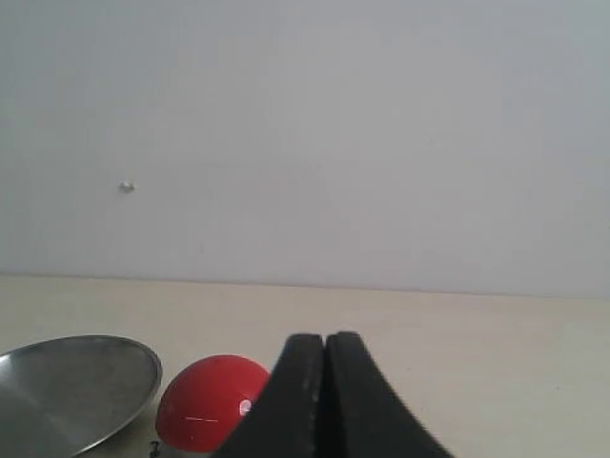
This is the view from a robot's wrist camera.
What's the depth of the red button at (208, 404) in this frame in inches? About 17.6 inches.
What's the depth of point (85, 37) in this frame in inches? About 28.8 inches.
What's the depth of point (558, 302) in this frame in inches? About 27.0 inches.
